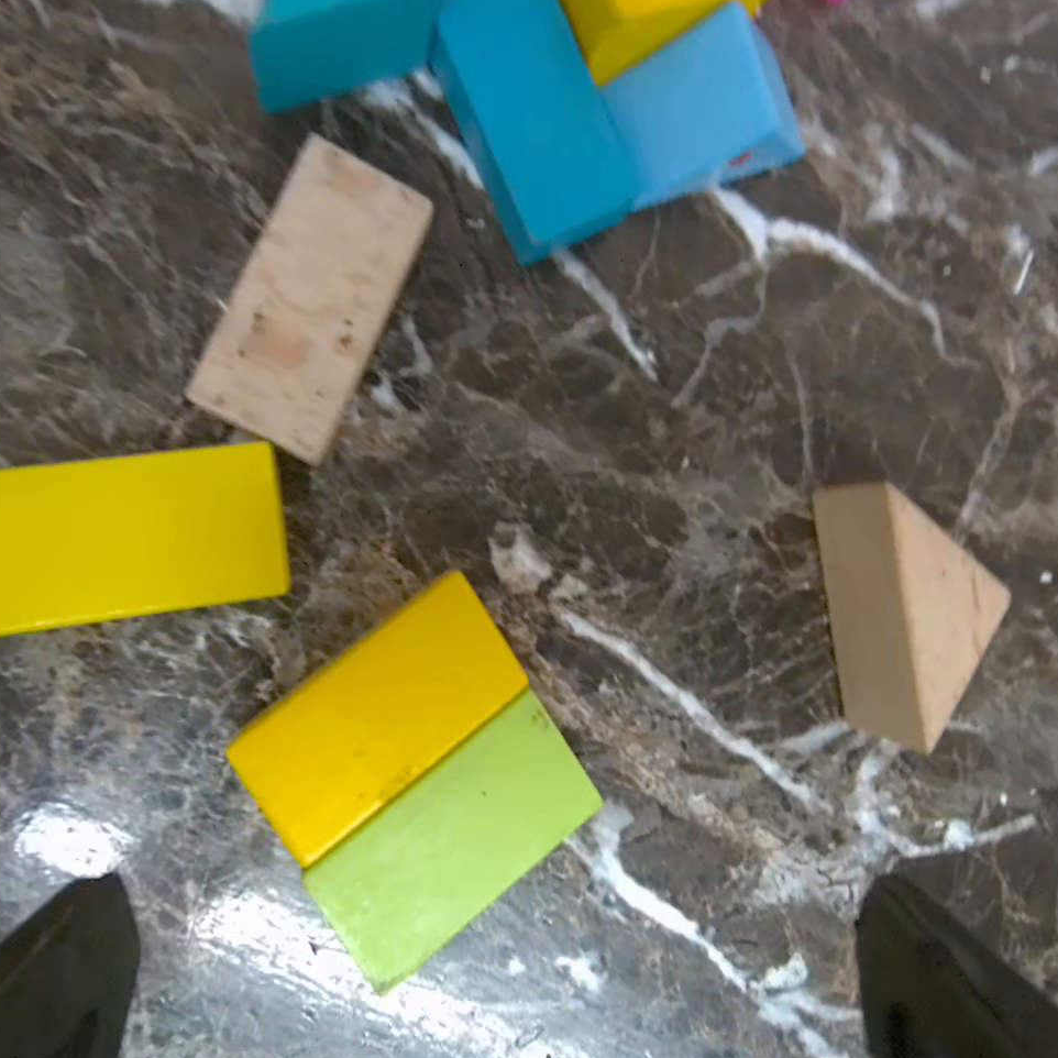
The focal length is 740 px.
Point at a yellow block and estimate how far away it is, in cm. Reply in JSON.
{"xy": [116, 538], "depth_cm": 14.6}
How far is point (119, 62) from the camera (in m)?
0.164
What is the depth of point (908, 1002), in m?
0.083
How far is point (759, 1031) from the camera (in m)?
0.183
